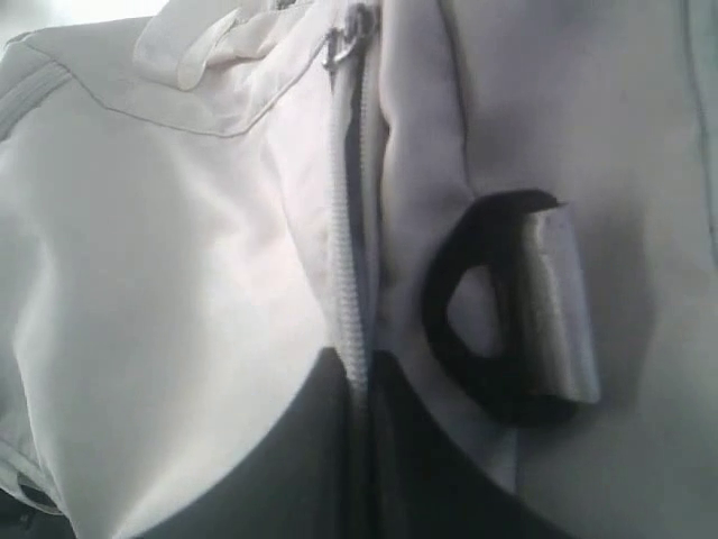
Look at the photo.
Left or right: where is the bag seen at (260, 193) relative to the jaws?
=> From what I can see, left.
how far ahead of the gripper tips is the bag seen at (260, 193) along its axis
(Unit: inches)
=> 6 in in the pointing direction.
